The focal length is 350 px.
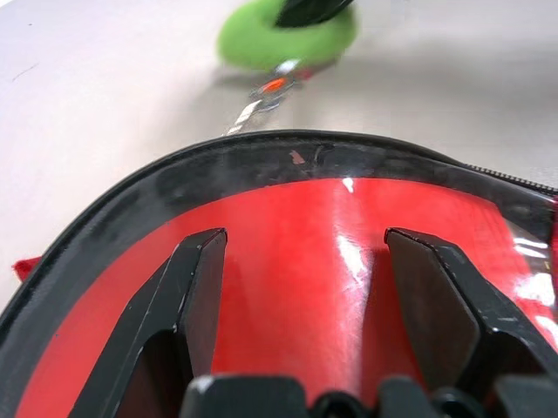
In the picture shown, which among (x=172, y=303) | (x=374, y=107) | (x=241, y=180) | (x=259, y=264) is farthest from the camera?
(x=374, y=107)

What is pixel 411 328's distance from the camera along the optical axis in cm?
8.7

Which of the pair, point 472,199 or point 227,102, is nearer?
point 472,199

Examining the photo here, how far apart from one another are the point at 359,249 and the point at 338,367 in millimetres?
37

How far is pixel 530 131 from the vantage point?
0.15m

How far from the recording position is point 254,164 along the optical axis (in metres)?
0.14

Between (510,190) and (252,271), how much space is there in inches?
3.56

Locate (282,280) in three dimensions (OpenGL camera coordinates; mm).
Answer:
(2, -21, -108)

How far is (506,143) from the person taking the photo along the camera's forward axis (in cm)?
14.5

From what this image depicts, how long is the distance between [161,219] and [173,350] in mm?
82

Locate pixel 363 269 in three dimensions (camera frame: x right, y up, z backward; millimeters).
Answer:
(26, -18, -106)

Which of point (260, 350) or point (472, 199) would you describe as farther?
point (472, 199)

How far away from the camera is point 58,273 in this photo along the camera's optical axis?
12.3 cm

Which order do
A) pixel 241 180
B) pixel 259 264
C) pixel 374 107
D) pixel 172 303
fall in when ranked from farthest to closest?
pixel 374 107
pixel 241 180
pixel 259 264
pixel 172 303

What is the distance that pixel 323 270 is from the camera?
4.24 inches

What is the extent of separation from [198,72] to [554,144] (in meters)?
0.19

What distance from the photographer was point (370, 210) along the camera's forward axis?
12.1 centimetres

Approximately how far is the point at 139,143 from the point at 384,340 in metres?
0.15

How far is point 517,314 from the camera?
0.203ft

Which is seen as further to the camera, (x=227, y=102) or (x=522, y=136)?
(x=227, y=102)

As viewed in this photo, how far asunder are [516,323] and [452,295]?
0.01 metres

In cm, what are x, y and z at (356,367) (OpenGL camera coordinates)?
(2.1, -4.1, -9.0)

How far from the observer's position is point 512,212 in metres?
0.11
